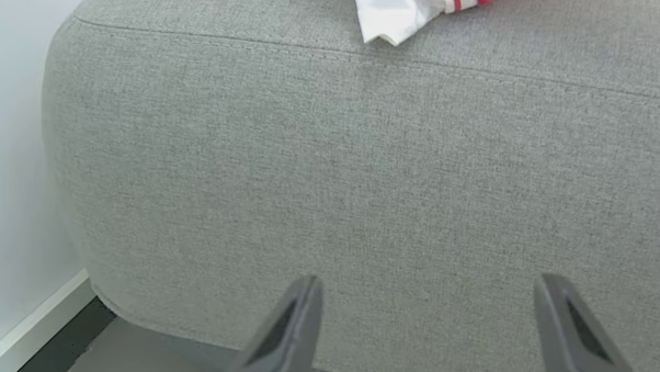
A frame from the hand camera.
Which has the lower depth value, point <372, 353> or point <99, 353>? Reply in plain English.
Comparing point <372, 353> and point <99, 353>, the smaller distance from the camera belongs to point <372, 353>.
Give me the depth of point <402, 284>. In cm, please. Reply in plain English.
The depth of point <402, 284> is 30.5 cm.
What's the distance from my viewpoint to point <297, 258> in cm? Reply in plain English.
From the lens, point <297, 258> is about 32.7 cm away.
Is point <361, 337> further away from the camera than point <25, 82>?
no
